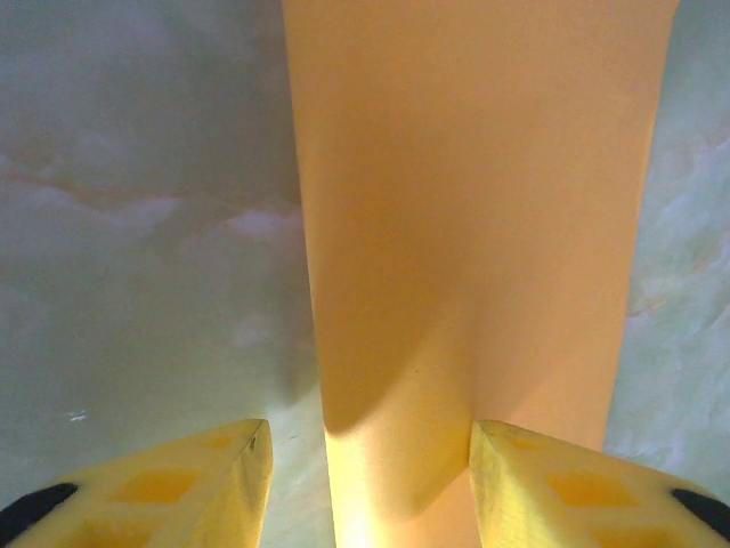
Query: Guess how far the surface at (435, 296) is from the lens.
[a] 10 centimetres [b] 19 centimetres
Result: a
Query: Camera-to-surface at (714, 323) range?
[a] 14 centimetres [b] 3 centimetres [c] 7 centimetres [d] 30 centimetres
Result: a
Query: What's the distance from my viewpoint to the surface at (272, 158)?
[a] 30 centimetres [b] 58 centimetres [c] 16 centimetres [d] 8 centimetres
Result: d
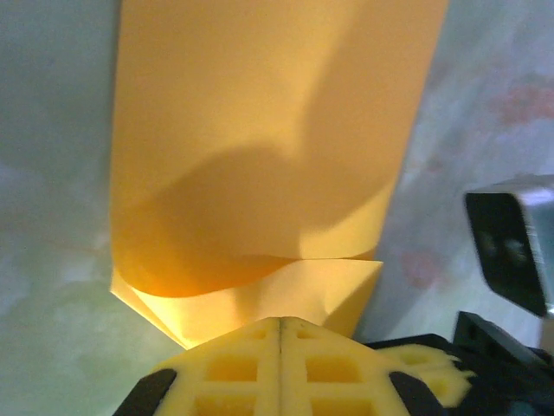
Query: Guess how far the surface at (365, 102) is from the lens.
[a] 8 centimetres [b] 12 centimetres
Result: b
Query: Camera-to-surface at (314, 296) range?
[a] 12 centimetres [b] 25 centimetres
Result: a
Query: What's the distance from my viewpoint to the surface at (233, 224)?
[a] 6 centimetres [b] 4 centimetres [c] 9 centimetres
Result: c
